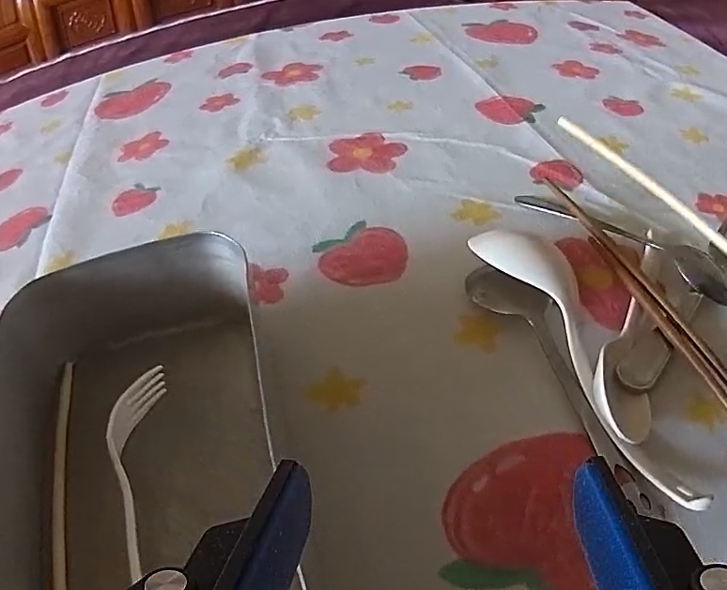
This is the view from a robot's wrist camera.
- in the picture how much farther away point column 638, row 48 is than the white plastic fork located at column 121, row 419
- About 29.7 cm.
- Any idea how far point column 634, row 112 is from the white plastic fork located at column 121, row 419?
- About 42.9 cm.
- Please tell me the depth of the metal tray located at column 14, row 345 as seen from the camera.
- About 23.2 cm.
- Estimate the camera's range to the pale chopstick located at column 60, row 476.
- About 22.5 cm.
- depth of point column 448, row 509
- About 20.6 cm.
